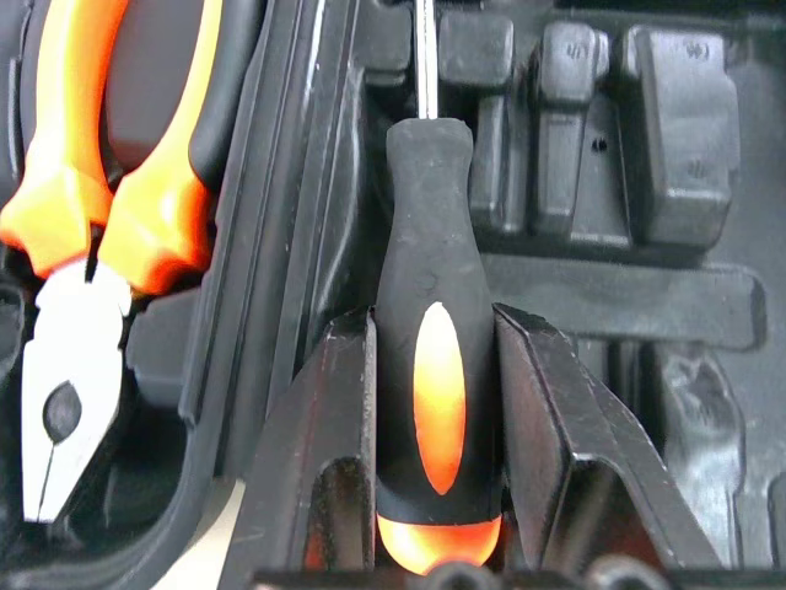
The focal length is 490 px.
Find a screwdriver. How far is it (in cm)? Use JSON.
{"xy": [437, 393], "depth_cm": 7.7}
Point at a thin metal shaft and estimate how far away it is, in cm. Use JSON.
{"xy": [421, 19], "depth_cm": 11.1}
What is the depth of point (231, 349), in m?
0.091
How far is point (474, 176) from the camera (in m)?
0.105
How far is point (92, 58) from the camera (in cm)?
11.4
